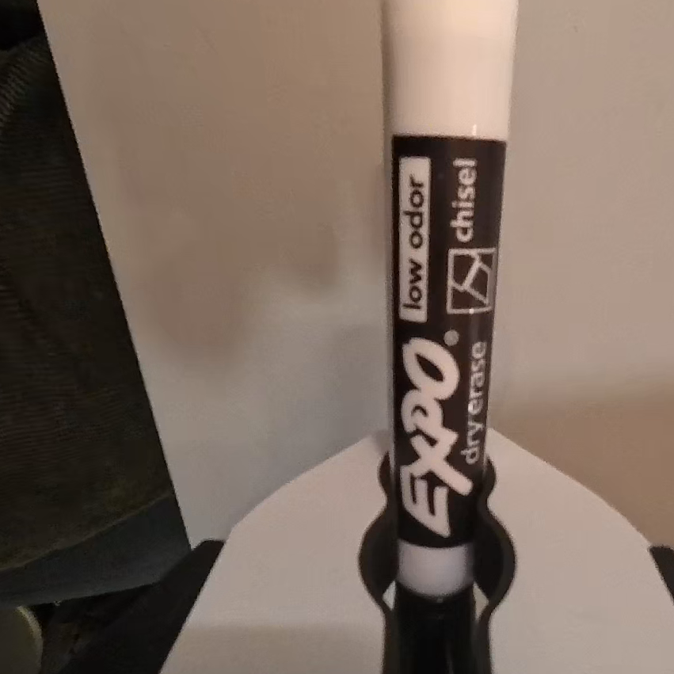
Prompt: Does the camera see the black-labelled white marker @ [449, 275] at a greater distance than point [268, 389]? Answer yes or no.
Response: no

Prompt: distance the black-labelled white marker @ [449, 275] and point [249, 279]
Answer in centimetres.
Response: Just about 9.0 cm.

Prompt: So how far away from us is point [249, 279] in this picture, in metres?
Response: 0.176 m or so.

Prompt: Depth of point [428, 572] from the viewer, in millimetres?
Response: That's 105 mm.

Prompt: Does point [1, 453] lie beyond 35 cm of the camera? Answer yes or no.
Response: no

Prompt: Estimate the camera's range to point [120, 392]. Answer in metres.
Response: I'd estimate 0.264 m.

